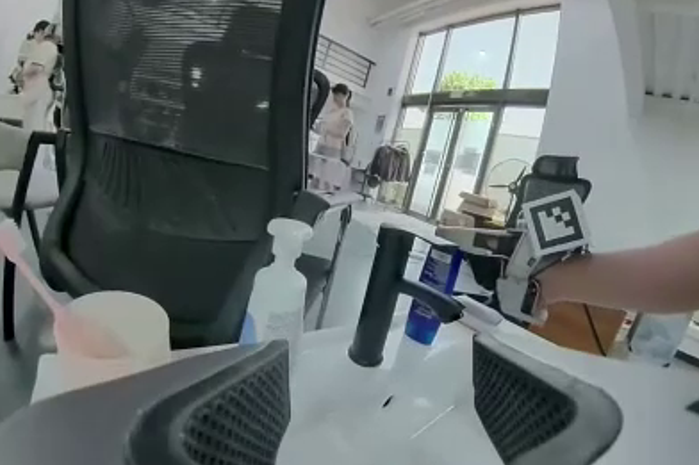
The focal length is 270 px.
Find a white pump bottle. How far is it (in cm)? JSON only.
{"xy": [282, 278], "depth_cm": 21.9}
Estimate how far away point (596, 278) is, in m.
0.263
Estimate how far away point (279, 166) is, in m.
0.284
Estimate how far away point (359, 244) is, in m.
2.593
